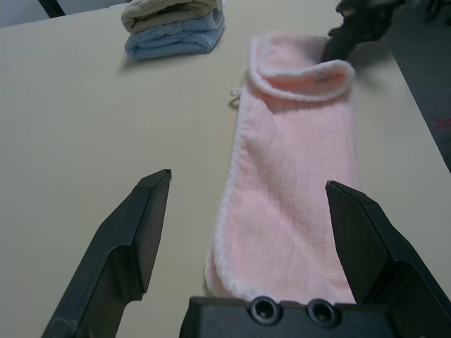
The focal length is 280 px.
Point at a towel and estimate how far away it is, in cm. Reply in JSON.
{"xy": [273, 246], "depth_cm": 20.0}
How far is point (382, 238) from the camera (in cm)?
8.3
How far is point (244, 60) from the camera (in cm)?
40.6
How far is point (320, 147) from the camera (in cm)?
25.1
